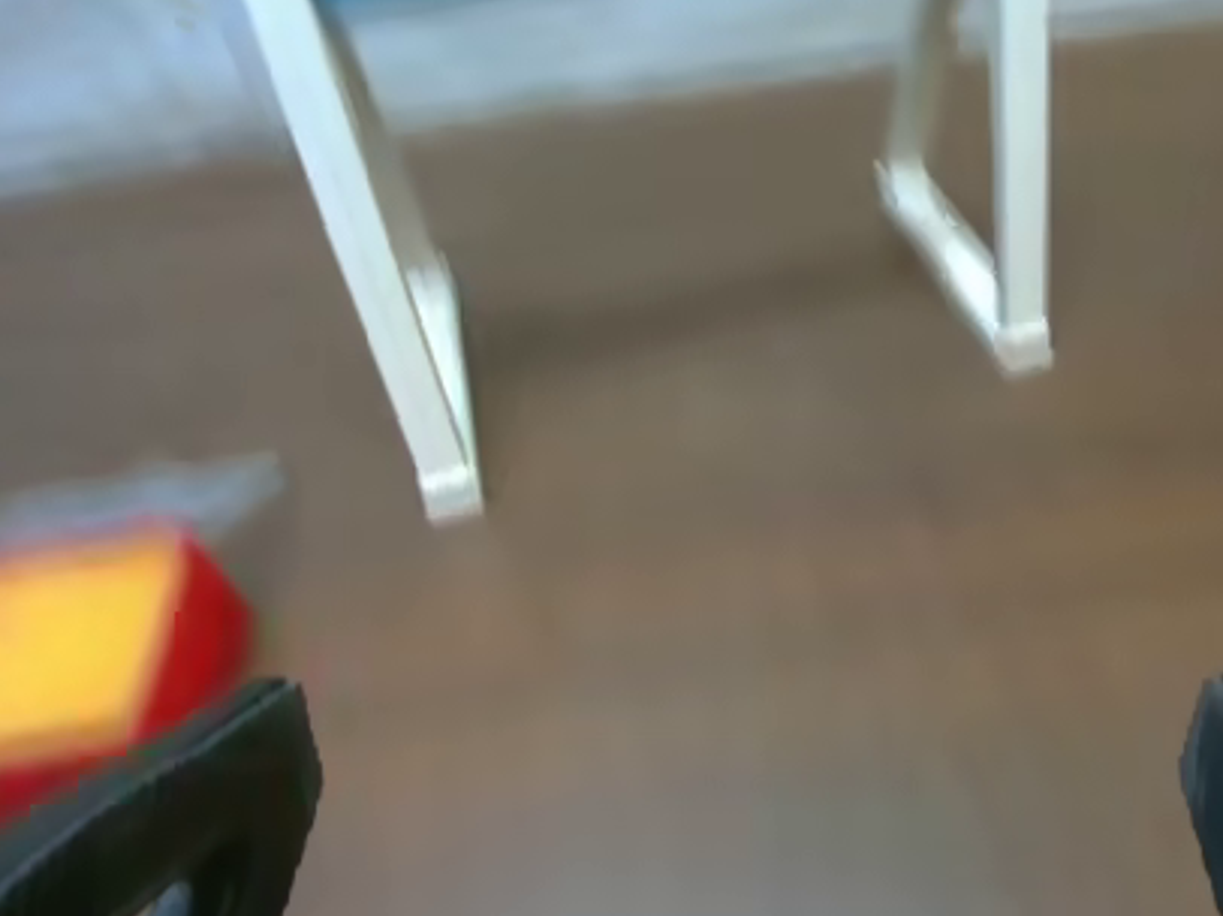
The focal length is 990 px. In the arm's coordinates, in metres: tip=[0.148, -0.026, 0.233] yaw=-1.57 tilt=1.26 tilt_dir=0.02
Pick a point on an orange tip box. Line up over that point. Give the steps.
Orange tip box: pixel (1, 670)
Spot straight below the gripper: below the picture
Error right in the picture ≈ -0.269 m
Error up in the picture ≈ 0.108 m
Picture right, in the arm's axes = (cos(yaw), sin(yaw)) = (cos(-1.57), sin(-1.57)) = (0.001, -1.000)
Picture up, in the arm's axes = (-sin(yaw), cos(yaw)) = (1.000, 0.001)
Move = error right · picture right + error up · picture up = -0.269 · (0.001, -1.000) + 0.108 · (1.000, 0.001) = (0.108, 0.269) m
Goal = tip + move = (0.148, -0.026) + (0.108, 0.269) = (0.256, 0.243) m
Distance to move = √(0.108² + 0.269²) = 0.290 m
Already lined up (within 0.02 m)? 0.290 ≥ 0.02, so no
